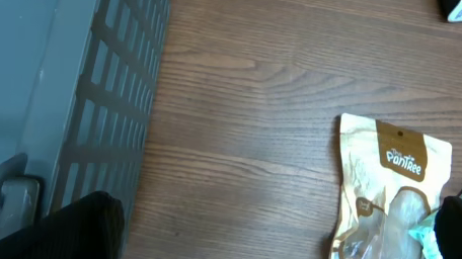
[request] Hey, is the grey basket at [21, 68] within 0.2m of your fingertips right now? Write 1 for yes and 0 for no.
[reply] 0
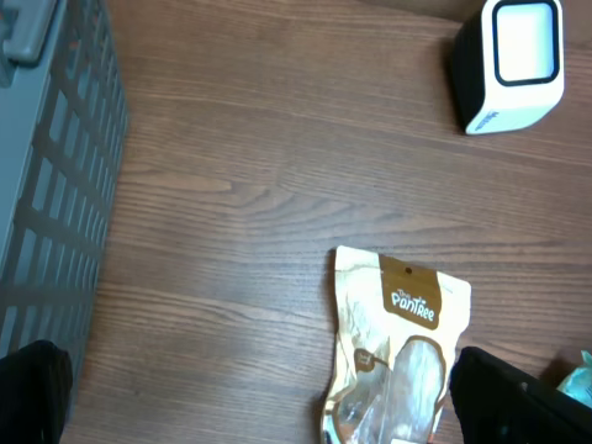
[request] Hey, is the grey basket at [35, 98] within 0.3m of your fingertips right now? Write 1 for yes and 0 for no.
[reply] 1
